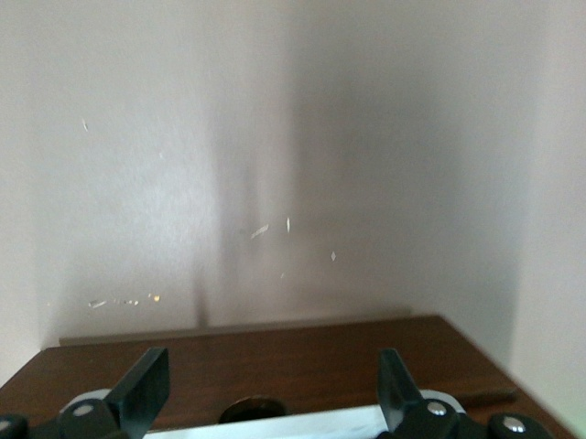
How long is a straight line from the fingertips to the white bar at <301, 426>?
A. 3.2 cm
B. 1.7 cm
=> A. 3.2 cm
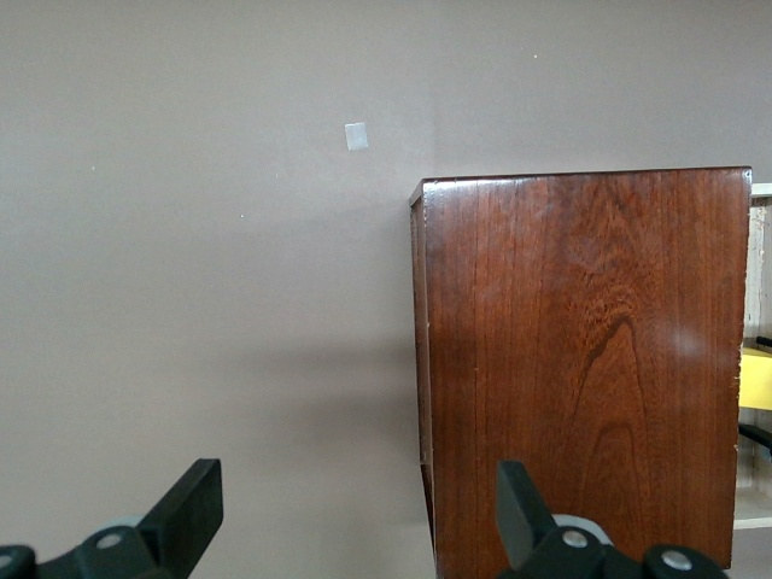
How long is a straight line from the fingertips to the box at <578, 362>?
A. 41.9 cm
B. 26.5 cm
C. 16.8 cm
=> B. 26.5 cm
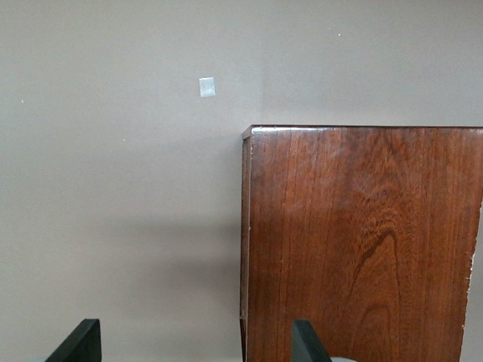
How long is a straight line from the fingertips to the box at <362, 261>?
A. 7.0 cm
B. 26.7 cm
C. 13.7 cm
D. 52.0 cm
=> B. 26.7 cm
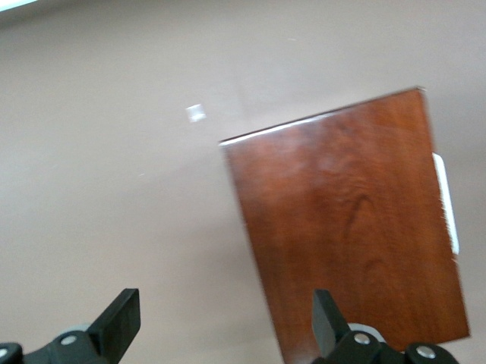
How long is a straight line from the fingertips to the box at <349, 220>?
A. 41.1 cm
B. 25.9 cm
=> B. 25.9 cm
